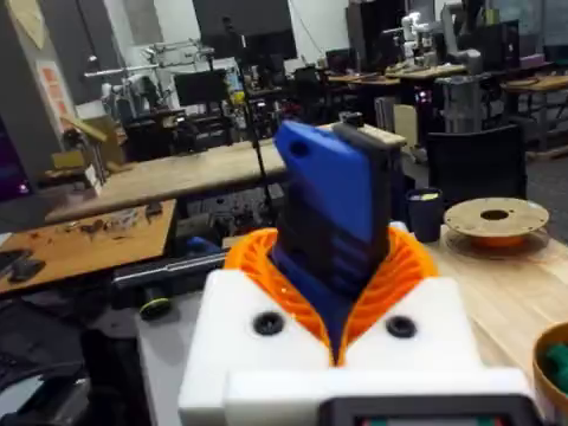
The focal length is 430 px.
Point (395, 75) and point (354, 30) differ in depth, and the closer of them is point (395, 75).
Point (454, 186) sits 169 centimetres from the camera.
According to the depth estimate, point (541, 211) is 84 centimetres from the camera.
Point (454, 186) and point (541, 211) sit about 87 centimetres from each other.
